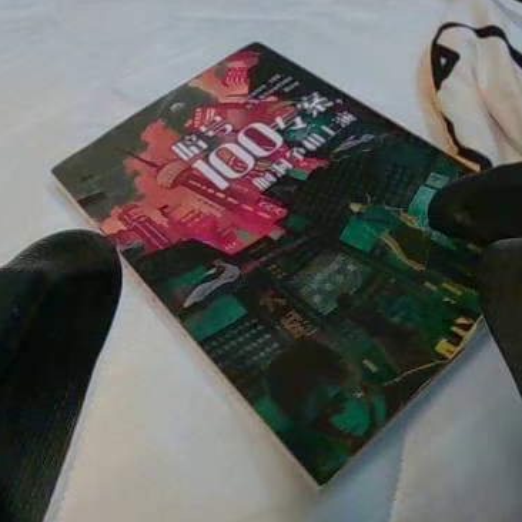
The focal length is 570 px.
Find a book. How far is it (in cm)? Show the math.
Location: (275, 246)
Edge pixels: (185, 329), (413, 134)
Span in the image = √((413 − 185)² + (329 − 134)²) = 300 px
True span ≈ 14.1 cm
Distance = focal length × true span ÷ span in the image = 570 × 14.1 ÷ 300 = 26.8 cm
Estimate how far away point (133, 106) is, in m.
0.34
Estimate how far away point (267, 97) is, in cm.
31.4
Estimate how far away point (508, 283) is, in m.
0.09
